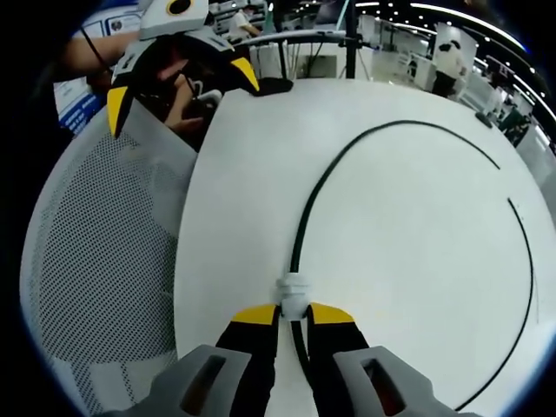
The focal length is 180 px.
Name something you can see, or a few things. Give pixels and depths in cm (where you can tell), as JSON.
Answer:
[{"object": "cable", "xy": [306, 209]}, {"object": "gland", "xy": [293, 291], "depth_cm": 11.5}]

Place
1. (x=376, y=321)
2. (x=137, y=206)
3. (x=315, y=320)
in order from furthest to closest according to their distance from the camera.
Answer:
(x=137, y=206) > (x=376, y=321) > (x=315, y=320)

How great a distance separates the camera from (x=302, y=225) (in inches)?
6.47

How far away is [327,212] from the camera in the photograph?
6.86 inches

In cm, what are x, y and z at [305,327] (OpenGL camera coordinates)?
(1.5, -8.5, -12.1)

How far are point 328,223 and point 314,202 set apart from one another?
2.7 centimetres

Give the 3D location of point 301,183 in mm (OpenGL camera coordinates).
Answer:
(16, 35, -195)

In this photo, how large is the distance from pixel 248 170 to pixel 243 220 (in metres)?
0.069

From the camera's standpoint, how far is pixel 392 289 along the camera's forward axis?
12.9 cm

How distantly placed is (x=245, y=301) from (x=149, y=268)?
120 millimetres

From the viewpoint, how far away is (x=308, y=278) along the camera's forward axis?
0.143 m

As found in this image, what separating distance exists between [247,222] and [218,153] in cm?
13.0

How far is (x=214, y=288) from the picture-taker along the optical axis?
0.144 m

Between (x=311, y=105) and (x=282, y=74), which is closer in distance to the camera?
(x=311, y=105)

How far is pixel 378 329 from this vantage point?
114 millimetres

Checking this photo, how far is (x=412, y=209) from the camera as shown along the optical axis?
166 mm

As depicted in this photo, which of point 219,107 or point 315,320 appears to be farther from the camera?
point 219,107

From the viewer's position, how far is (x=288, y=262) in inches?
5.98
